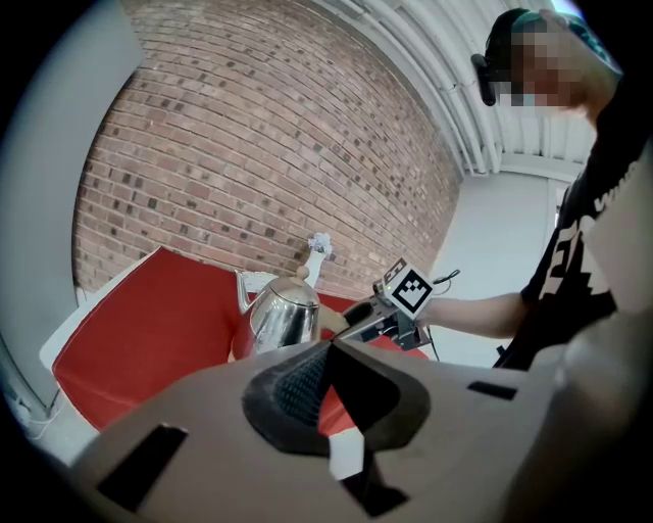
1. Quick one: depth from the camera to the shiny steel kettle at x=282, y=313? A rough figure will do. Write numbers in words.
Twenty-three centimetres
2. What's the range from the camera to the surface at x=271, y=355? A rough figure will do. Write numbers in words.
Eight centimetres
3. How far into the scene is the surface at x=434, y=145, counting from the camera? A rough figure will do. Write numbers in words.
One hundred three centimetres
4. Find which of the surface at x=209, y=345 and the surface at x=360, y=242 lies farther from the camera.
The surface at x=360, y=242
